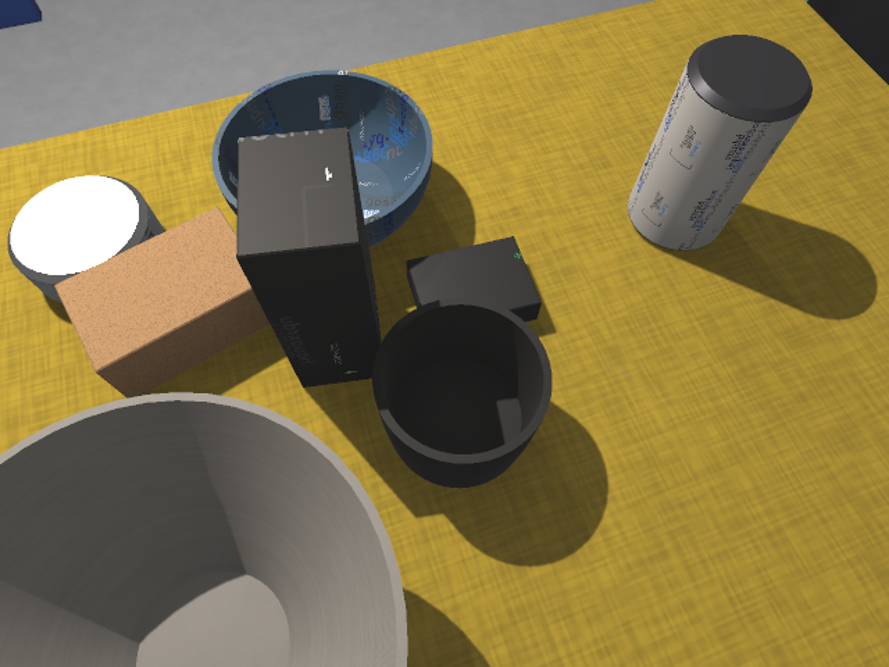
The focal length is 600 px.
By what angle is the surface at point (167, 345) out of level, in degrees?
90

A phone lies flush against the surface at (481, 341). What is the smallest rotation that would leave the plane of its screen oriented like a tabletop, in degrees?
86

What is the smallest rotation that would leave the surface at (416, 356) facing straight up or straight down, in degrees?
86

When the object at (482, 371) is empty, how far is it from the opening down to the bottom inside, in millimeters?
60

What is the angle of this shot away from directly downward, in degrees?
28

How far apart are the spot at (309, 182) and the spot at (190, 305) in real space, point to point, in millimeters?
126

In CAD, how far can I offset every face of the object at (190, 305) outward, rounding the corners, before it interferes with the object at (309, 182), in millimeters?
10

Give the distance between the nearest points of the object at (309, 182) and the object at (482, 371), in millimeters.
7

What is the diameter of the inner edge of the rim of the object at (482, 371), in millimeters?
81

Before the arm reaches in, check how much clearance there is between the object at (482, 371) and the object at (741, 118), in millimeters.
139

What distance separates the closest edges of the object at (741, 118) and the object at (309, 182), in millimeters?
184

